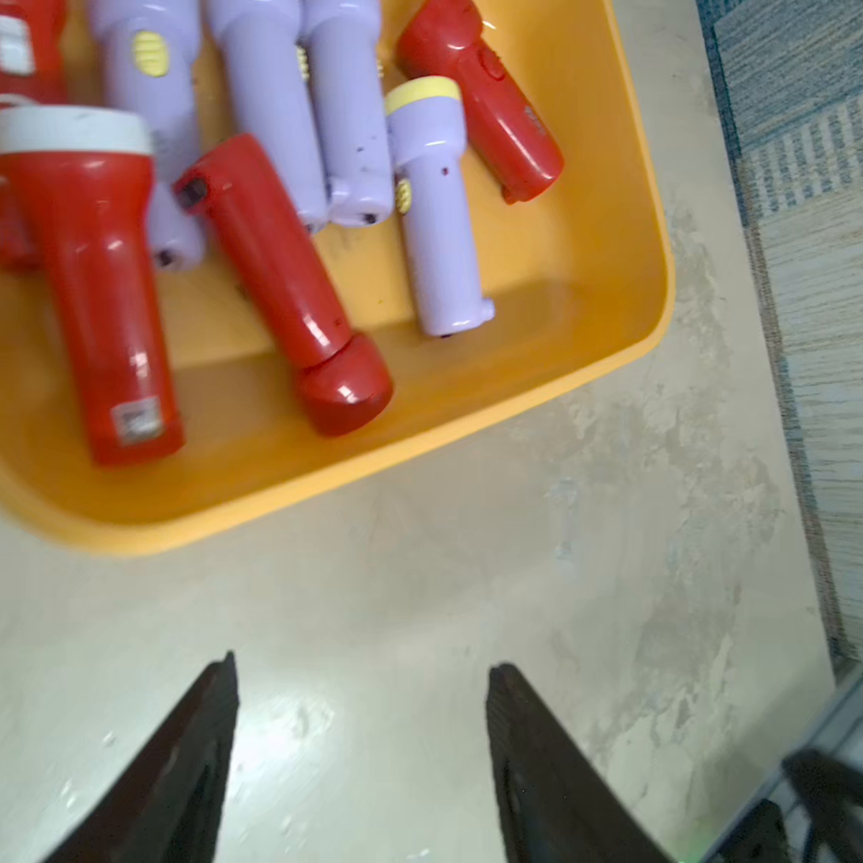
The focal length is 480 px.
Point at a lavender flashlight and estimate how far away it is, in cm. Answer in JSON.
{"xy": [424, 109], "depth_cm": 23.8}
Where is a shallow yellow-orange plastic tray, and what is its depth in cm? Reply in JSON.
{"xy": [573, 253], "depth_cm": 32.9}
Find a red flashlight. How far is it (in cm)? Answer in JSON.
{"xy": [228, 187], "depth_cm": 18.3}
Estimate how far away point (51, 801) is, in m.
0.190
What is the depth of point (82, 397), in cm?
17.8
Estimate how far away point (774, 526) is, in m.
0.443
